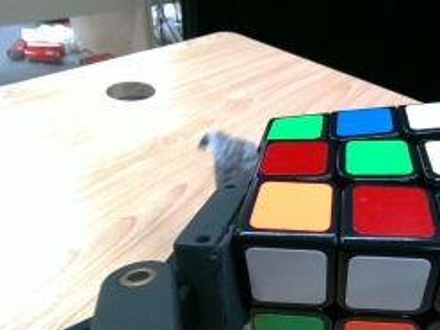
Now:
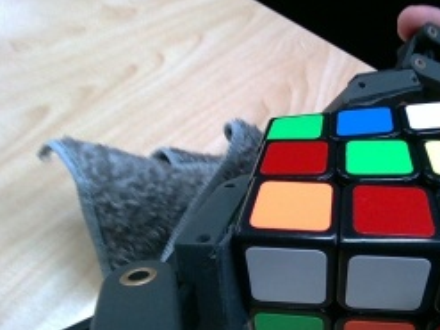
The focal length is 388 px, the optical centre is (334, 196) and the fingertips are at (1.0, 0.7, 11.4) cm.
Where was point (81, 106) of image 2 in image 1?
[208, 182]
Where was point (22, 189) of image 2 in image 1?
[165, 250]
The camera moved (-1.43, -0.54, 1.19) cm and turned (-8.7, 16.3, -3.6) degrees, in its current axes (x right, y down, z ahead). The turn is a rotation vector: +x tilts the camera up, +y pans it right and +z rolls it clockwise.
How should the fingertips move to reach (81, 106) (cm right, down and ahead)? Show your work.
Same point in image 1: (208, 182)
Lens distortion: small, but the shift is too small to rely on once the turn is undone
Depth ≈ 26.3 cm
Right of the camera ≈ -17.4 cm
Down from the camera ≈ -6.2 cm
Offset = (right, down, depth) - fingertips = (-17.4, -6.2, 26.3) - (1.0, 0.7, 11.4) = (-18.4, -6.9, 14.9) cm
Between the fingers? no
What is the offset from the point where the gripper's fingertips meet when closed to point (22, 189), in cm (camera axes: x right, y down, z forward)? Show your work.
Same point in image 1: (165, 250)
Lens distortion: small, but the shift is too small to rely on once the turn is undone
Depth ≈ 20.6 cm
Right of the camera ≈ -16.8 cm
Down from the camera ≈ -0.3 cm
Offset = (right, down, depth) - fingertips = (-16.8, -0.3, 20.6) - (1.0, 0.7, 11.4) = (-17.8, -1.0, 9.2) cm
Between the fingers? no
